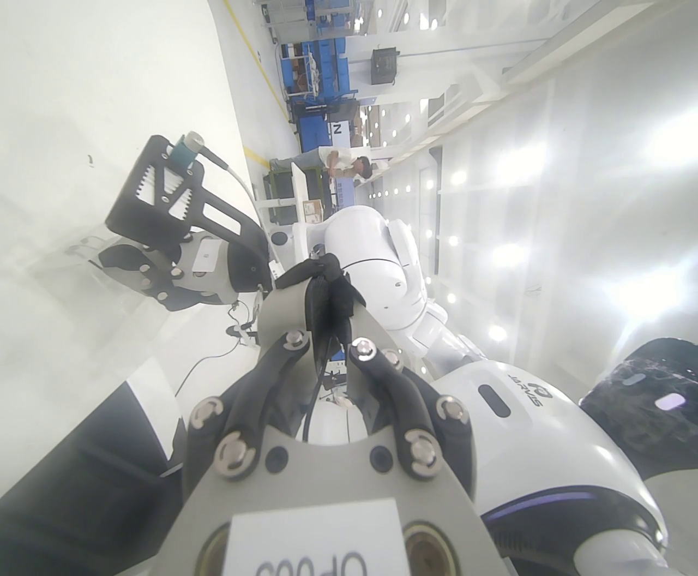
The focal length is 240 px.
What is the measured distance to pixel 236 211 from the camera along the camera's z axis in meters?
0.190

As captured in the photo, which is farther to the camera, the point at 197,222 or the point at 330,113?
the point at 330,113

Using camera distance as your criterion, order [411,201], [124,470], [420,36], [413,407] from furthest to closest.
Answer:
[411,201] > [420,36] > [124,470] > [413,407]

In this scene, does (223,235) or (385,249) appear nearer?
(223,235)

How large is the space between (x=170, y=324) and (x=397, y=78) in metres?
6.347

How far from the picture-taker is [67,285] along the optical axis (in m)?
0.206

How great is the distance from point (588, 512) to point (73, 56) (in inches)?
30.51

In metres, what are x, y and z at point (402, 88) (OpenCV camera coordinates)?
(1.358, -4.004, 4.937)

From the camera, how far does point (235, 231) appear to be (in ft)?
0.619

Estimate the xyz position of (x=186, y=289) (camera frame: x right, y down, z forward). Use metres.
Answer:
(-0.134, 0.003, 0.219)

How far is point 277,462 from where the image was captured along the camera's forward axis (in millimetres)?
61

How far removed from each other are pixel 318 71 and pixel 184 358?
19.077 ft

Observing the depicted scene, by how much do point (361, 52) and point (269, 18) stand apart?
5.713 feet

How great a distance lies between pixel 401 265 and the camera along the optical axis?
0.235 metres

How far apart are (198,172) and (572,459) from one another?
55.9cm

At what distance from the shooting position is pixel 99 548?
45.5cm

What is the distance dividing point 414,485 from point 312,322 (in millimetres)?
68

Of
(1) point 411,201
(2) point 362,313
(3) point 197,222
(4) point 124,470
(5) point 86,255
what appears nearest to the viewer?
(2) point 362,313

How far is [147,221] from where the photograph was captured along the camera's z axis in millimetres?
135

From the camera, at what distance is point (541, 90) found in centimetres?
392.3

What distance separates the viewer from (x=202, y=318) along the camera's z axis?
5.078 feet

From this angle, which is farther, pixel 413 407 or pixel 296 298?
pixel 296 298

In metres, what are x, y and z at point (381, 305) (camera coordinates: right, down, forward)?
(0.047, 0.019, 0.247)
